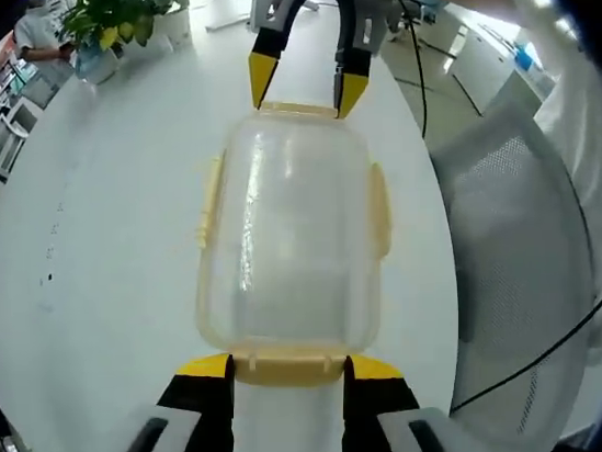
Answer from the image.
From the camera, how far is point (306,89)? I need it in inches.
about 13.3in
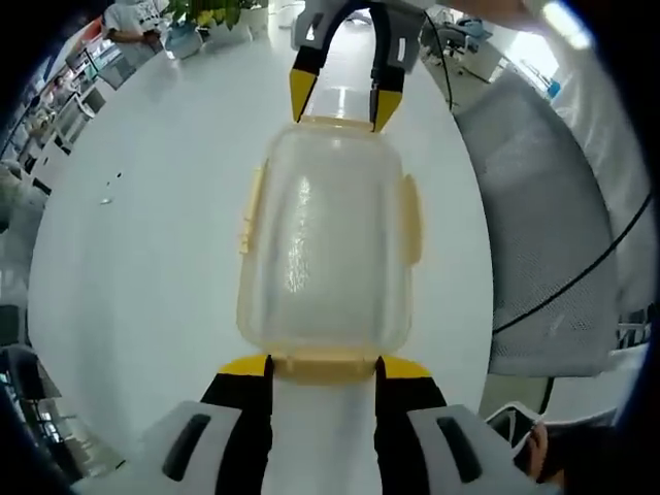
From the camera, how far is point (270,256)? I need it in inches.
about 7.1in
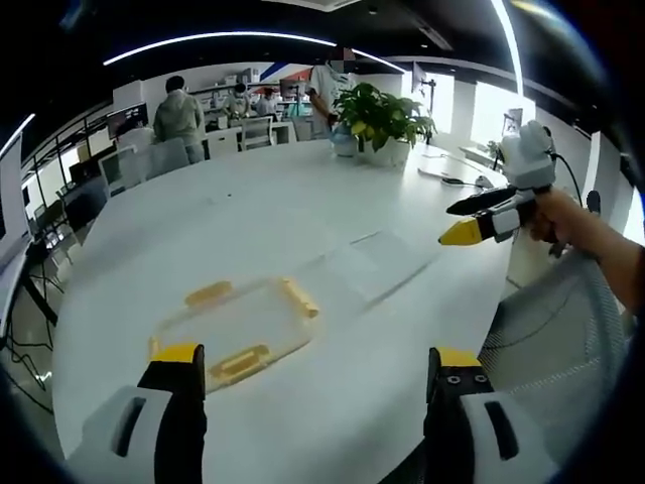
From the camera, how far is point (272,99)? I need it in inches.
about 152.8in
